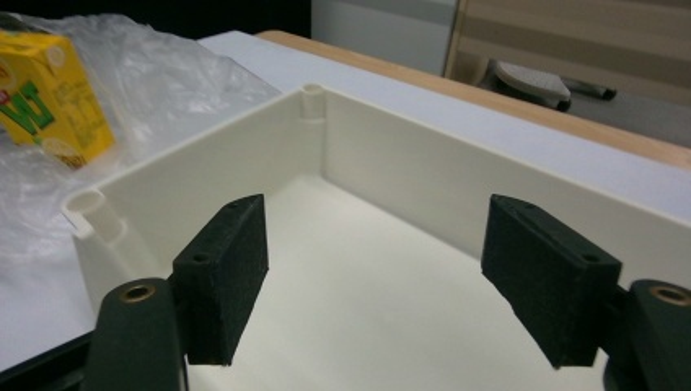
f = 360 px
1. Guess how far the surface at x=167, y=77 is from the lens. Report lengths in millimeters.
421 millimeters
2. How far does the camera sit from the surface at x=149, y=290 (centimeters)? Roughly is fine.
7 centimeters
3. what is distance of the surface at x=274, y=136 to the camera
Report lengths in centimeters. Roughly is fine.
27 centimeters
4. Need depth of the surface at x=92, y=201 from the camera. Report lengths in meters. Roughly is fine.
0.18 meters
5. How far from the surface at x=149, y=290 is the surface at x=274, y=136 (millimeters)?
213 millimeters
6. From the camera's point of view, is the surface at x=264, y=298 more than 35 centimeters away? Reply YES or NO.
NO
